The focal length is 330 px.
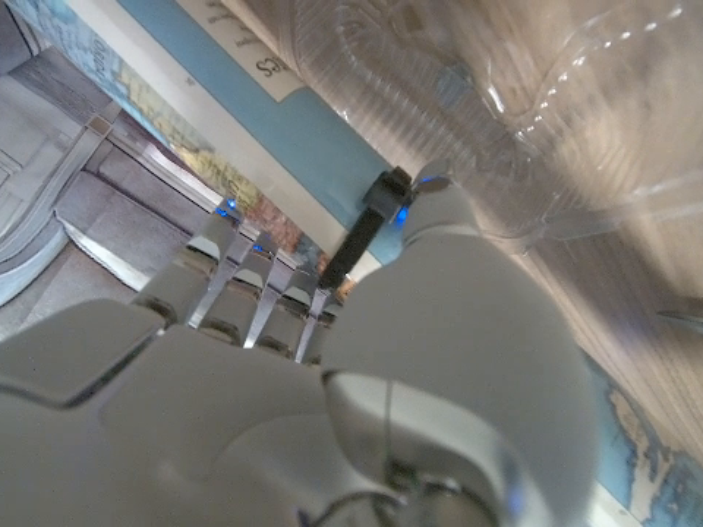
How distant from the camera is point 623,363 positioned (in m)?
0.250

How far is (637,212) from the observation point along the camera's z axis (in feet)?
0.486

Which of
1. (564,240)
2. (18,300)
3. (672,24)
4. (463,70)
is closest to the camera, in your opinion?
(672,24)

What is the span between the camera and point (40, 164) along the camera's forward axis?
443mm

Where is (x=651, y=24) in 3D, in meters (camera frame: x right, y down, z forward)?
(0.083, -0.062, 0.101)

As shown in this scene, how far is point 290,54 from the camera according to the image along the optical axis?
0.191 metres

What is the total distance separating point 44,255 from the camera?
45.8 cm

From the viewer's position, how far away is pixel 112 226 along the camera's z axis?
0.502m

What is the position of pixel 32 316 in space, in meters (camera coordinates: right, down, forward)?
(-0.496, 0.077, 0.462)

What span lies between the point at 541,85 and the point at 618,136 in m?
0.032

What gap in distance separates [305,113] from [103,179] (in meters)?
0.531

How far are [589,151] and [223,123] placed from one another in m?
0.143

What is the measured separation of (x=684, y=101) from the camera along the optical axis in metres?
0.110

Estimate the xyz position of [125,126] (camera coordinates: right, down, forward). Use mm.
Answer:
(-364, -202, 498)

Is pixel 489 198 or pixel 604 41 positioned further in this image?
pixel 489 198

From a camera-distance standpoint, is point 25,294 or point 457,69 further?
point 25,294

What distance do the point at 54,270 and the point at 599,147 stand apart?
25.72 inches

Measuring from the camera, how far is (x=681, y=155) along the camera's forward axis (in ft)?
0.400

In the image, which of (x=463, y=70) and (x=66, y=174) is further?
(x=66, y=174)

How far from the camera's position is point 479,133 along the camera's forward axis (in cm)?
16.3

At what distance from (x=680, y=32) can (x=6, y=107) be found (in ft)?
2.231

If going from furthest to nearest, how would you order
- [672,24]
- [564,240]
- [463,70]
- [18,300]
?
[18,300]
[564,240]
[463,70]
[672,24]

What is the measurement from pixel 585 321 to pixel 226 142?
251 mm
